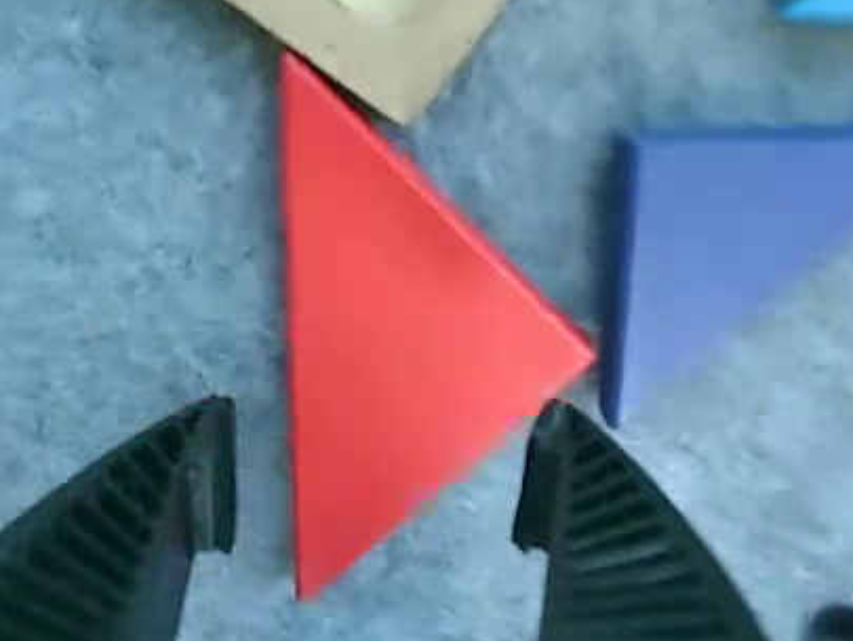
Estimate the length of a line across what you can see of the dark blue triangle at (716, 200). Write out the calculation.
Real size ≈ 3.3 cm
Opposite edges: (660, 129), (784, 286)
Size in pixels = √((784 − 660)² + (286 − 129)²) = 200 px
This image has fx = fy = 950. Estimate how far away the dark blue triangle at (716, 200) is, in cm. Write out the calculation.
Depth = focal length × real size / size in pixels = 950 × 3.3 / 200 = 15.7 cm
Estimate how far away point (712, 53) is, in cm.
14.6
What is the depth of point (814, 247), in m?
0.149
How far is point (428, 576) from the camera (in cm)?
17.9
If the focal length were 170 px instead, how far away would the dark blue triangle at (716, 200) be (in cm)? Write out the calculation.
Depth = focal length × real size / size in pixels = 170 × 3.3 / 200 = 2.8 cm
